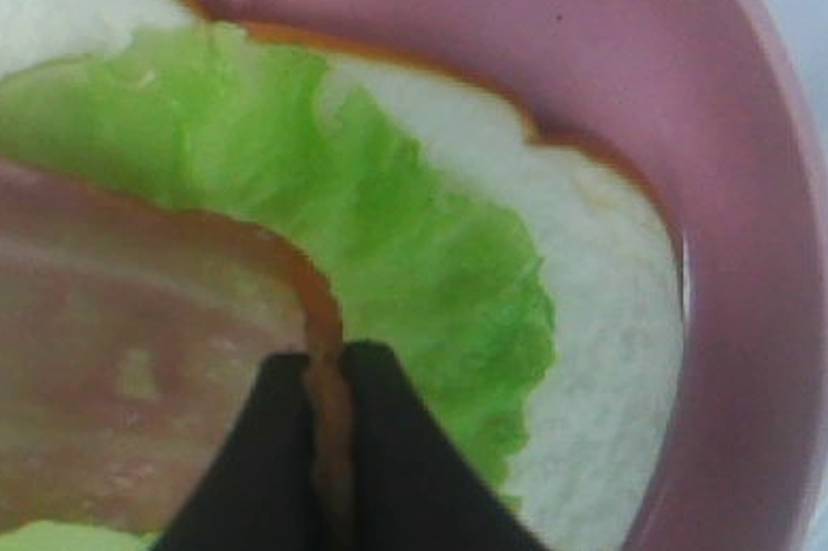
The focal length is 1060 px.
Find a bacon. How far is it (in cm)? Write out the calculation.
Pixel: (41, 343)
Endpoints: (2, 530), (83, 182)
Span in the image = √((83 − 2)² + (530 − 182)²) = 357 px
Physical span ≈ 4.6 cm
Distance from the camera = focal length × physical span / span in the image = 1060 × 4.6 / 357 = 13.7 cm
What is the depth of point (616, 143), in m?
0.18
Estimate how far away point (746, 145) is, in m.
0.17
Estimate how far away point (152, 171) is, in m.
0.15
